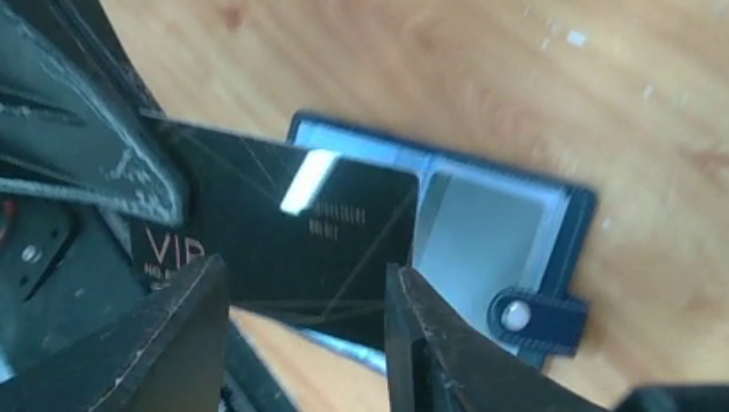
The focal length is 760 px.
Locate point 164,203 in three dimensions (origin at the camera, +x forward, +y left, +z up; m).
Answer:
(0.201, 0.053, 0.001)

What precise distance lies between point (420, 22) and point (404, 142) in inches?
2.39

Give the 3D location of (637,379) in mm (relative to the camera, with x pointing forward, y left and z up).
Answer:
(290, -101, -64)

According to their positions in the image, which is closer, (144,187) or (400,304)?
(400,304)

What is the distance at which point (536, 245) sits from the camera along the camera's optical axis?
30.9cm

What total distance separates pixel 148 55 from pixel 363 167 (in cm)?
31.3

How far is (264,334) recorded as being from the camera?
0.384 m

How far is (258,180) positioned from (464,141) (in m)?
0.162

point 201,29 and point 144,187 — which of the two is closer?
point 144,187

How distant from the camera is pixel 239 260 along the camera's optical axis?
20.6 cm

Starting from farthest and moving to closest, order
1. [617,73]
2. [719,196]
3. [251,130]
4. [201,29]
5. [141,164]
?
[201,29]
[251,130]
[617,73]
[719,196]
[141,164]

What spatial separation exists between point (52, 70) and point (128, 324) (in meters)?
0.112

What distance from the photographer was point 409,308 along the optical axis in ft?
0.379

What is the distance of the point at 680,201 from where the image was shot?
29.1cm

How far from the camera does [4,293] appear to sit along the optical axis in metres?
0.495

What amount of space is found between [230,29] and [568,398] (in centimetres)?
37.7

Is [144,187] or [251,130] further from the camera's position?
[251,130]

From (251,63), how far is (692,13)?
22.2 cm

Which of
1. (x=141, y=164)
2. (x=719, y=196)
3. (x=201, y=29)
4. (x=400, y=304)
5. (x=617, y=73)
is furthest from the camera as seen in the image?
(x=201, y=29)

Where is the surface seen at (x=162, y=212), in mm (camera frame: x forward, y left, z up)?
(202, 54, -2)

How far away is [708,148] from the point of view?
28.8cm

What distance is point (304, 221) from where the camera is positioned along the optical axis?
196 mm

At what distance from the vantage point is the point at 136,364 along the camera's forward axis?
0.303 feet
